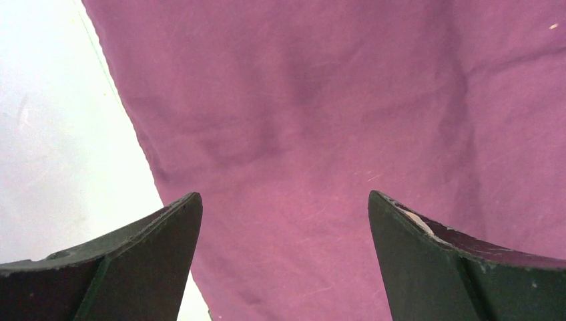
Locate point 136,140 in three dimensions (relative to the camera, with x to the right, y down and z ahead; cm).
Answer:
(-14.3, -2.0, 27.2)

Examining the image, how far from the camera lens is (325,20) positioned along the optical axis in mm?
201

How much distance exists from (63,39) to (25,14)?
29mm

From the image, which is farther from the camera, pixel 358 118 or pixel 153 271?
pixel 358 118

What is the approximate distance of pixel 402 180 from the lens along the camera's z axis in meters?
0.224

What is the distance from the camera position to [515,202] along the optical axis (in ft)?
0.689

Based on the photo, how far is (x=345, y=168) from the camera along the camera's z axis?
0.232 meters

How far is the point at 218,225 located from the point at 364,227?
0.448 ft

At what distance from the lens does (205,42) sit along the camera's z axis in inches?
8.86

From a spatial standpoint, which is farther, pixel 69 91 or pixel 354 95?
pixel 69 91

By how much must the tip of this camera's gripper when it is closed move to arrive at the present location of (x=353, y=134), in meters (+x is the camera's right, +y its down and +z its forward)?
(0.052, -0.039, 0.072)

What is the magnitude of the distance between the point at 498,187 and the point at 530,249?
0.191 ft

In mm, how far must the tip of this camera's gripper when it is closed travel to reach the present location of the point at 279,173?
97

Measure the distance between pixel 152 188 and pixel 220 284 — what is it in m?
0.122

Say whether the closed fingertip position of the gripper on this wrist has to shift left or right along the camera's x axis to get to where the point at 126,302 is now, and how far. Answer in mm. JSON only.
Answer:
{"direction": "left", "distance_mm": 43}

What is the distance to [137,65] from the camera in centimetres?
24.4

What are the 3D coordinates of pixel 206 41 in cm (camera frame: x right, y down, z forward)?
(-6.3, -9.3, 22.5)

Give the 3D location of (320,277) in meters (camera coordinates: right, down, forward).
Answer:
(0.031, 0.109, 0.271)

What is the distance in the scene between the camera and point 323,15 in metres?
0.200

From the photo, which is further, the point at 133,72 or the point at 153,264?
the point at 133,72

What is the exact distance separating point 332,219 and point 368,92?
0.359 feet

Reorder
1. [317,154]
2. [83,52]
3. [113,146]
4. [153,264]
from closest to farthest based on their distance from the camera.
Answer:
[153,264]
[317,154]
[83,52]
[113,146]

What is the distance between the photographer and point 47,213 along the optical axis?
236 millimetres

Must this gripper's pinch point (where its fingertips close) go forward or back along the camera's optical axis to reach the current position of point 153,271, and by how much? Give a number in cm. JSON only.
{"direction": "back", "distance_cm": 5.5}

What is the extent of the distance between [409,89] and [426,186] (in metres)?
0.075

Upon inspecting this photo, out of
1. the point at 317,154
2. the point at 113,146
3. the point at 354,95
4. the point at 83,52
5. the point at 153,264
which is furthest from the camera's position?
the point at 113,146

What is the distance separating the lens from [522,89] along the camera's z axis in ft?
0.613
